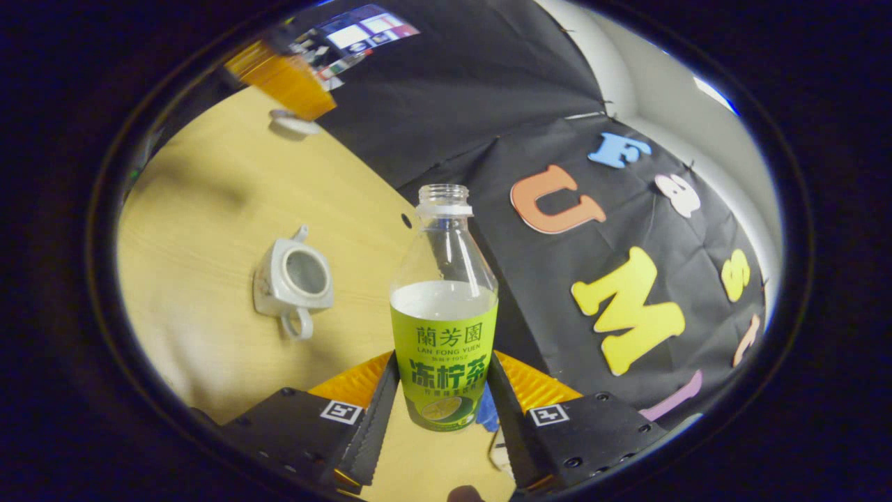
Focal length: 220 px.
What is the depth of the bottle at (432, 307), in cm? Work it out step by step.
True span: about 5.2 cm
Endpoints: (391, 307), (497, 307)
Apparent span = 497 - 391 = 106 px
Depth = focal length * true span / apparent span = 220 * 5.2 / 106 = 10.8 cm
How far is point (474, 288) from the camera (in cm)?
10.2
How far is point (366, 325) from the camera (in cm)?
29.3
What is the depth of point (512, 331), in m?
0.578
